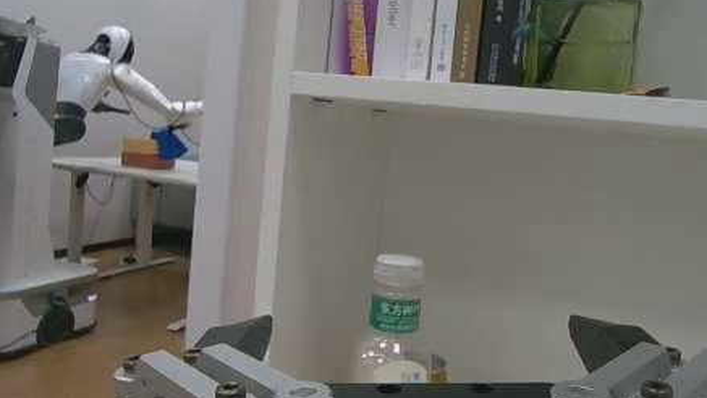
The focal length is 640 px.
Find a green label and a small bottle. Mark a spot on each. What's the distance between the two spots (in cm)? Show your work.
Green label: at (395, 314), depth ≈ 49.5 cm
Small bottle: at (392, 358), depth ≈ 49.2 cm
Offset in the image plane ≈ 3.4 cm
Depth offset = 49.5 − 49.2 = 0.3 cm
Straight-line distance = √(offset in the image plane² + depth offset²) = √(3.4² + 0.3²) = 3.4 cm
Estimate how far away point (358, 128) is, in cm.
63.1
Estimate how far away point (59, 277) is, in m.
2.663
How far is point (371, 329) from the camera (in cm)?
50.7
